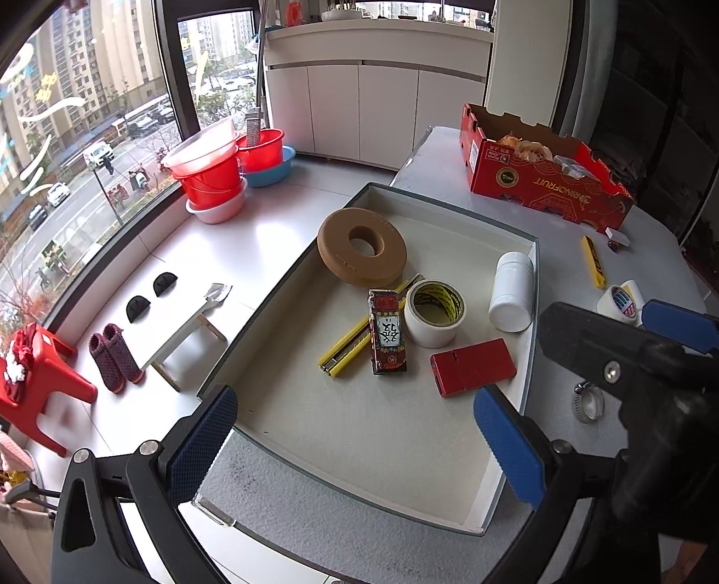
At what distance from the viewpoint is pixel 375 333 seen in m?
0.21

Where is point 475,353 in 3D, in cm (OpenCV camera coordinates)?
(9.1, 4.7, 20.6)

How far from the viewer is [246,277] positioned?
1003 mm

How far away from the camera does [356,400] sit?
0.639 feet

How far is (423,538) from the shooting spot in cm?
13.1

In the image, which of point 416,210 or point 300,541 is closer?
point 300,541

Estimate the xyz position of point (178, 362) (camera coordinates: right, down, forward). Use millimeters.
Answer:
(-600, 228, 777)

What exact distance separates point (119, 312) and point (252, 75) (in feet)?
4.76

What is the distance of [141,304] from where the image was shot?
66.0 centimetres

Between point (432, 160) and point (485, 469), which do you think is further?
point (432, 160)

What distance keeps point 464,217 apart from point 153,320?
31.76 inches

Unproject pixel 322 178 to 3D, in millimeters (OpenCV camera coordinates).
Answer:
(-196, -609, 1427)

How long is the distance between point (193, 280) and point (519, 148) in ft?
3.76

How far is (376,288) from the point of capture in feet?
0.81

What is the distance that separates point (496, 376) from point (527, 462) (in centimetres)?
14.7

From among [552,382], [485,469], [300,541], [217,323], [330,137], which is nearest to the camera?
[300,541]

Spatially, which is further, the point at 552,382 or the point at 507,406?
the point at 552,382

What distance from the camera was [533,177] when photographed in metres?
0.33

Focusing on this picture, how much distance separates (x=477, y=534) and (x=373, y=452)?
93 mm

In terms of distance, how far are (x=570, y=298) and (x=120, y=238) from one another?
4.972ft

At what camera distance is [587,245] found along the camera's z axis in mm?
310

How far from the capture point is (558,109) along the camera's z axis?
2.212 ft

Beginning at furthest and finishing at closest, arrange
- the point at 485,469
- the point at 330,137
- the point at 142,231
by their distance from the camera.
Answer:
the point at 330,137, the point at 142,231, the point at 485,469
